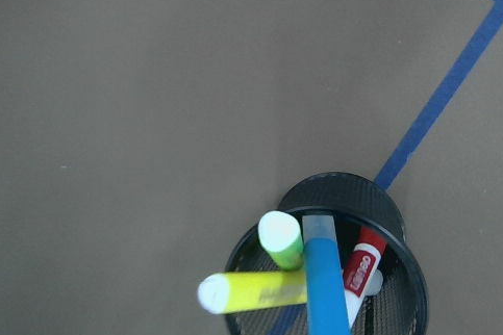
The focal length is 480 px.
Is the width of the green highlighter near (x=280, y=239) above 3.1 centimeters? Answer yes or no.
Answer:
No.
